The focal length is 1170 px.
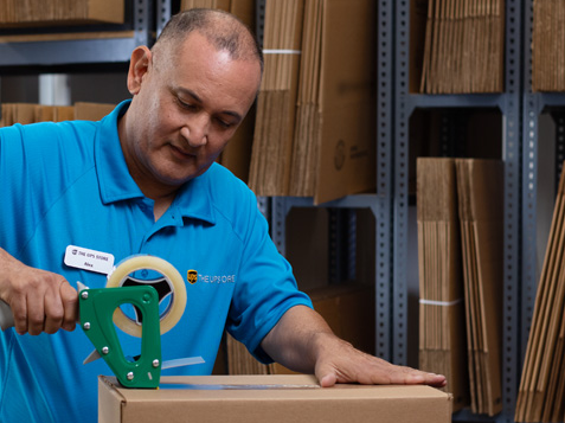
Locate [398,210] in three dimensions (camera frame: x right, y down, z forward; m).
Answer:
(0.28, 0.00, 2.94)

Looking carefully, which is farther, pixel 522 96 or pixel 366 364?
pixel 522 96

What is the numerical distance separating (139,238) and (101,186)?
100 millimetres

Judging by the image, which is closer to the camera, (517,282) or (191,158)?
(191,158)

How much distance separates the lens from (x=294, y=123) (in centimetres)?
284

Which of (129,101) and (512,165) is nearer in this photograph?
(129,101)

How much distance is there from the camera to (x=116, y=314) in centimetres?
142

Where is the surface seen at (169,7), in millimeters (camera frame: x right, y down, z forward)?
(-289, -521, 3021)

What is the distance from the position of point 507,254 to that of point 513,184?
0.55 ft

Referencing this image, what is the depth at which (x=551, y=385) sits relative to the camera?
2734 mm

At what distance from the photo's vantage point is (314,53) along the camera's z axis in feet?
9.27

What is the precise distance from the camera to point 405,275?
295cm

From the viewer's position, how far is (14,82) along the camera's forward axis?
3803mm

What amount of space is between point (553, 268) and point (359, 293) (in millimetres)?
617

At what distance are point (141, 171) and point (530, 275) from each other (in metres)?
1.32

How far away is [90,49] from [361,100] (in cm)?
71

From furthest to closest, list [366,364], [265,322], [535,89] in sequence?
[535,89], [265,322], [366,364]

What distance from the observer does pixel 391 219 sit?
9.70 feet

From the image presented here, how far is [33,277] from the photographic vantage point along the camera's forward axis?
1.36 m

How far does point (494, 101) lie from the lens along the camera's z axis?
113 inches

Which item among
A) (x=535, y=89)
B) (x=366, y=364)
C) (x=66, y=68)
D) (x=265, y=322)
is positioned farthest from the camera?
(x=66, y=68)

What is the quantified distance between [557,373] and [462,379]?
0.24m

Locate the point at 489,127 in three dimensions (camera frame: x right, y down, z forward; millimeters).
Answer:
(595, -241, 3481)
